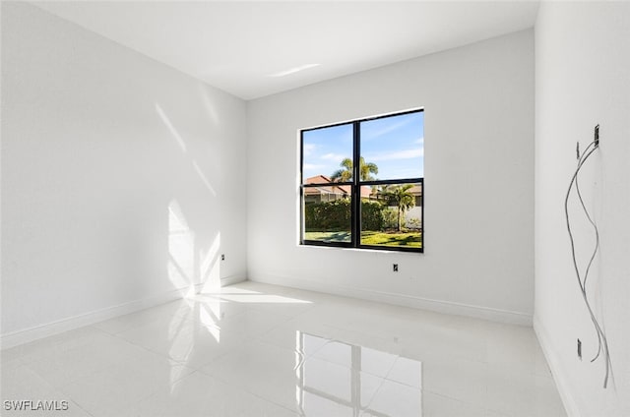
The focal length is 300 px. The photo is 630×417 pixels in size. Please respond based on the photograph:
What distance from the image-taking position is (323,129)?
14.7 feet

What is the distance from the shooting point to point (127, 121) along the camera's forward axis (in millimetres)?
3414

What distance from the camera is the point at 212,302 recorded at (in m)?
3.85

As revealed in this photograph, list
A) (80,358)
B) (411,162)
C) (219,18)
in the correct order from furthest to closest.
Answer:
(411,162) > (219,18) > (80,358)

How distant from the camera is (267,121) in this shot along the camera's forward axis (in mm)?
4828

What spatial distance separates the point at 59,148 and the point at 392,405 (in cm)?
352

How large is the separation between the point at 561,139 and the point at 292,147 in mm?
3291

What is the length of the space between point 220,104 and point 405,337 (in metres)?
3.98

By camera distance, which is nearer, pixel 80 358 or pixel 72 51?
pixel 80 358

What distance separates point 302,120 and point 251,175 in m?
1.25

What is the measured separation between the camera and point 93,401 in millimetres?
1858

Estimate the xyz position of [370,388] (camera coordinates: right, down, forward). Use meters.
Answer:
(0.37, 1.19, 2.01)

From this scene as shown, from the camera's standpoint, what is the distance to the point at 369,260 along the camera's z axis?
154 inches

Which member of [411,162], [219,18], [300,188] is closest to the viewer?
[219,18]

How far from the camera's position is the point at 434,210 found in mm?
3490

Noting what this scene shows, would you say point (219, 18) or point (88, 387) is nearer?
point (88, 387)

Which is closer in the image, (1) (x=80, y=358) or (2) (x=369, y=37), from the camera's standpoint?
(1) (x=80, y=358)

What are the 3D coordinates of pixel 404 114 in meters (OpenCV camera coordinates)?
(1.11, -1.18, 3.81)

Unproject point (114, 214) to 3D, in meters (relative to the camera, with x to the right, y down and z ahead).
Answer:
(-2.16, 0.07, 3.28)

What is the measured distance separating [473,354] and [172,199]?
3.66 metres

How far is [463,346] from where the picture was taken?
2.60m

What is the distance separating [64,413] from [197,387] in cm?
72

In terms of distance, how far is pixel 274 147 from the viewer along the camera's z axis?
188 inches
